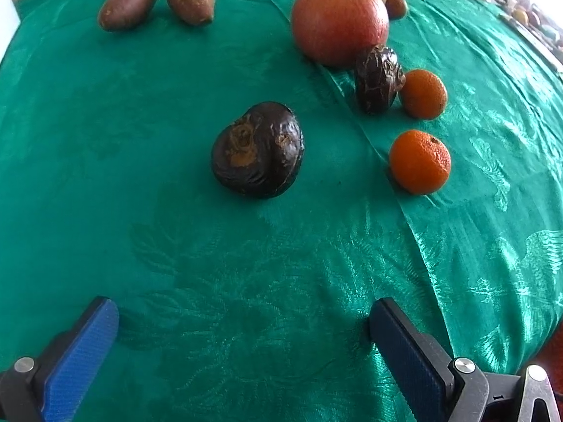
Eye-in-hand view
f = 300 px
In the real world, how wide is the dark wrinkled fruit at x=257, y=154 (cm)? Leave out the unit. 4.1
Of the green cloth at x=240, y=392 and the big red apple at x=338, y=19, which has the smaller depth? green cloth
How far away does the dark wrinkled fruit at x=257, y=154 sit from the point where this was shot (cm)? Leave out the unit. 11.8
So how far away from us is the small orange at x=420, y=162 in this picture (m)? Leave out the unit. 0.120
